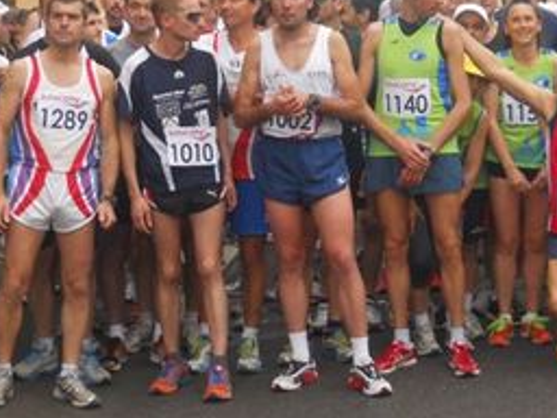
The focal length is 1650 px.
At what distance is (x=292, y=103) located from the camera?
806 cm

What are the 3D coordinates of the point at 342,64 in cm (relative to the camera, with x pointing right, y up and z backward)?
(32, 72, -821)

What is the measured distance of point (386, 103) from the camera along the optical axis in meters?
8.60

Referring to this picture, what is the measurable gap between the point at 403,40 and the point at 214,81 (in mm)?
1076

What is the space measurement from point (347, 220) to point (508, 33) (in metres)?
1.99

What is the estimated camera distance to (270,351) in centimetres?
937

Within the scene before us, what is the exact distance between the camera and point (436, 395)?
8077mm

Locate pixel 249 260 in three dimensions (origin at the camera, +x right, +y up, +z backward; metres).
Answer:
(-0.16, -0.27, -8.89)

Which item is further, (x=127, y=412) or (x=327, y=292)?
(x=327, y=292)

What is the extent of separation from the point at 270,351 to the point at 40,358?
4.50ft

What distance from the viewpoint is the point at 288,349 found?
28.3 feet

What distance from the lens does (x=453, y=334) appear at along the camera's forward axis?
8613mm

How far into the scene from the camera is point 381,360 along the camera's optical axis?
869cm

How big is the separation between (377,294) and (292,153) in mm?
2528

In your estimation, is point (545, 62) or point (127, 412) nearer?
point (127, 412)

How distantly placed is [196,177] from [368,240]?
7.17 ft

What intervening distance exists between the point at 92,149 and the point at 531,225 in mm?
2795

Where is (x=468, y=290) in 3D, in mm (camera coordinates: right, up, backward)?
(1172, -502, -10125)

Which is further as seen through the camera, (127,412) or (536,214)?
(536,214)

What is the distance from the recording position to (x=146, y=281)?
9402 millimetres

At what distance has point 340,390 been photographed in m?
8.27
